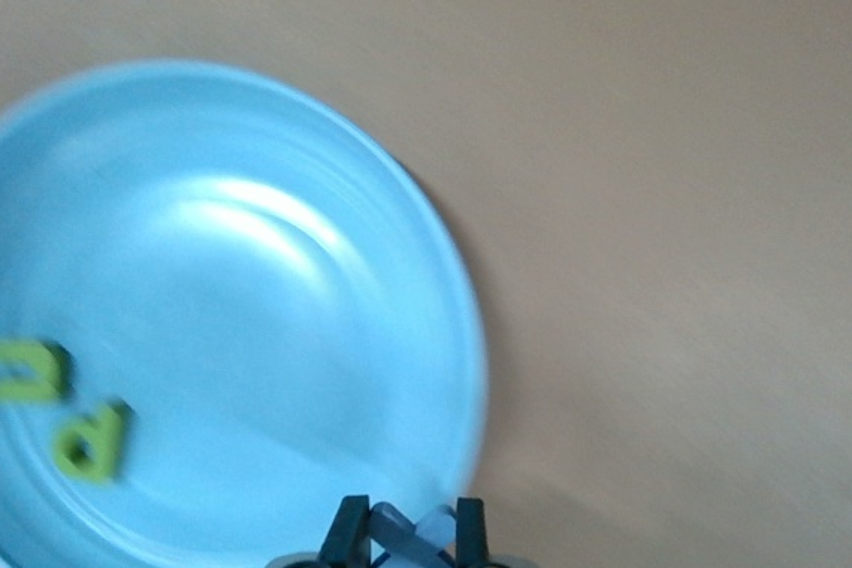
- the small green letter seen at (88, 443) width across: 23 millimeters.
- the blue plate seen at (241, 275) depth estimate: 206 millimeters.
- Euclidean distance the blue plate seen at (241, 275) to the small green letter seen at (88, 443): 85 millimeters.
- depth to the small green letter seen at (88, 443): 212 millimeters.
